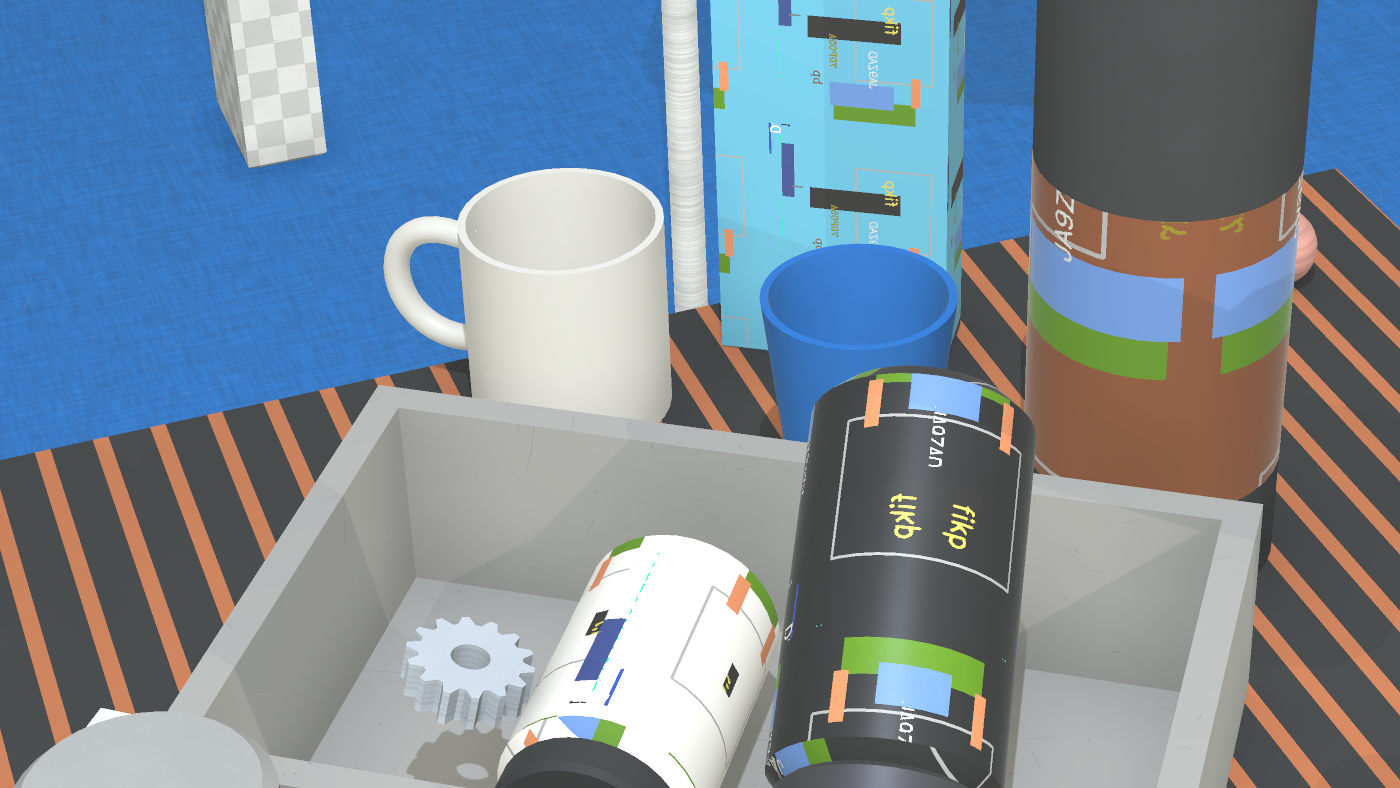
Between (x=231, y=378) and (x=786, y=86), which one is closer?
(x=786, y=86)

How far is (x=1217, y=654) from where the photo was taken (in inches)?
37.09

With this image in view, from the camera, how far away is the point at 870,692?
877 mm

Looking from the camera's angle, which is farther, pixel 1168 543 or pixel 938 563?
pixel 1168 543

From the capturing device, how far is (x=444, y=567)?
3.606 ft

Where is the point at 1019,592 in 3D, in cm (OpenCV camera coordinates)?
(9.3, 5.8, 91.8)

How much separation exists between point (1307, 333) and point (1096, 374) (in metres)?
0.213

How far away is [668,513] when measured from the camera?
1058mm

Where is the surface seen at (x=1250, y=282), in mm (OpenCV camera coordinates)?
(177, -36, 1016)

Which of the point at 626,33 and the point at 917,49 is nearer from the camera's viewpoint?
the point at 917,49

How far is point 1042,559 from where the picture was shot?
1.025 metres

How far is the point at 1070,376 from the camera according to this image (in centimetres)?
104.6

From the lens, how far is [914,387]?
0.922 metres

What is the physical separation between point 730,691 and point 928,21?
0.279 m

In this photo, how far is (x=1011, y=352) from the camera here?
1.218 m

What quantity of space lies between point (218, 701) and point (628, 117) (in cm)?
206.9

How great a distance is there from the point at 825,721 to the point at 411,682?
14.9cm

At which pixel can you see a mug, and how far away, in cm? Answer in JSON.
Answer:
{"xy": [553, 315], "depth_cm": 113.6}
